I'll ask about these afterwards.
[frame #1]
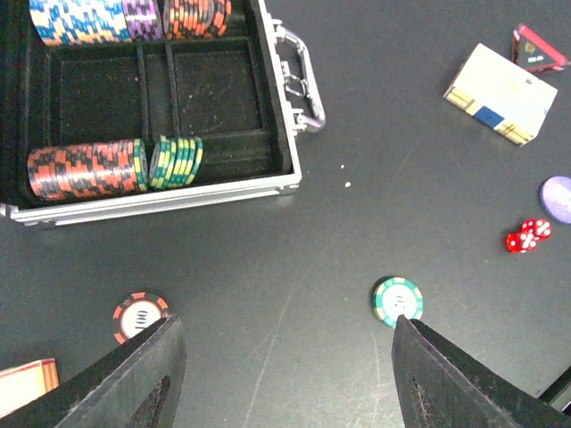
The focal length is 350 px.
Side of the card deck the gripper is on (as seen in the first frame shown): left
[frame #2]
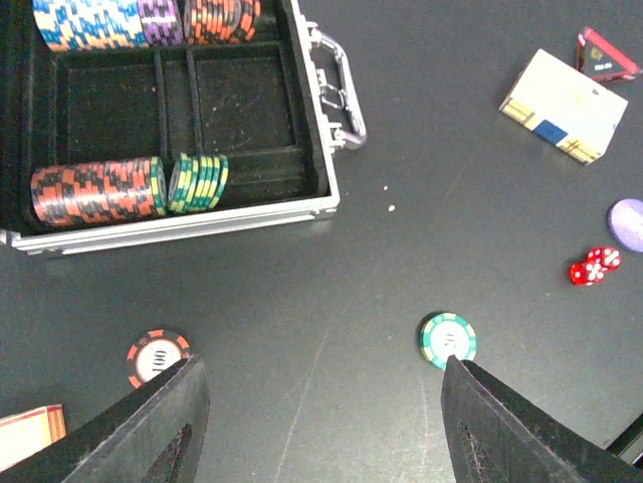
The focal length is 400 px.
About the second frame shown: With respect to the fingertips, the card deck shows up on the right side of the frame.
